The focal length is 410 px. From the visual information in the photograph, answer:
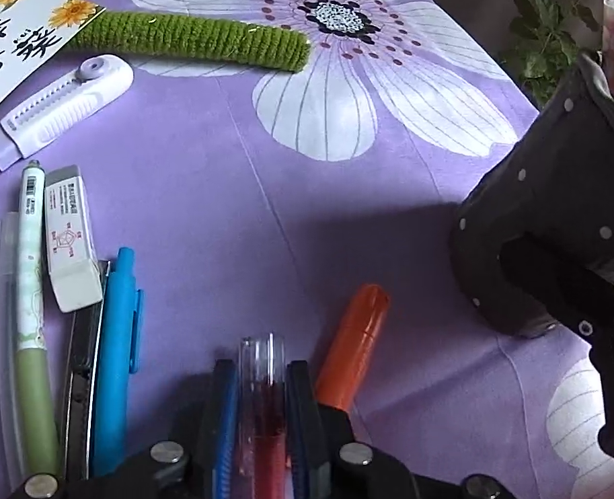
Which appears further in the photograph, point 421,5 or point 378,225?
point 421,5

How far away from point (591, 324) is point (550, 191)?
0.041m

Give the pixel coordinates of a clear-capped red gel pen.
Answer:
(265, 477)

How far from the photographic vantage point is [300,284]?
14.9 cm

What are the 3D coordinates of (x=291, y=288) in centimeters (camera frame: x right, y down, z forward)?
(-0.5, 1.4, 14.8)

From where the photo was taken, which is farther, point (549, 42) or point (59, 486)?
point (549, 42)

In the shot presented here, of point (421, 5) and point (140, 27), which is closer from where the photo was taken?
point (140, 27)

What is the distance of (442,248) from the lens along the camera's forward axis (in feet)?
0.558

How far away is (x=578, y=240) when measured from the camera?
106 mm

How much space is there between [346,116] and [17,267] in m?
0.159

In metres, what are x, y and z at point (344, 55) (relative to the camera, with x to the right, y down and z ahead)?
(0.024, -0.113, 0.222)

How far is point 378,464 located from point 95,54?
0.224m

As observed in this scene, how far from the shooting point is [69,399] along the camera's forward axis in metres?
0.106

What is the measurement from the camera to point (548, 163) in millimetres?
109

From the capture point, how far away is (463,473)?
127 mm

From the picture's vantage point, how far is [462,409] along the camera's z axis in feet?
0.454

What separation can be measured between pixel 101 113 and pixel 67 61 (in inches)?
2.00

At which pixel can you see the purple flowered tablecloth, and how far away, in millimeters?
(198,181), 162 millimeters

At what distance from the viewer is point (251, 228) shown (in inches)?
6.14
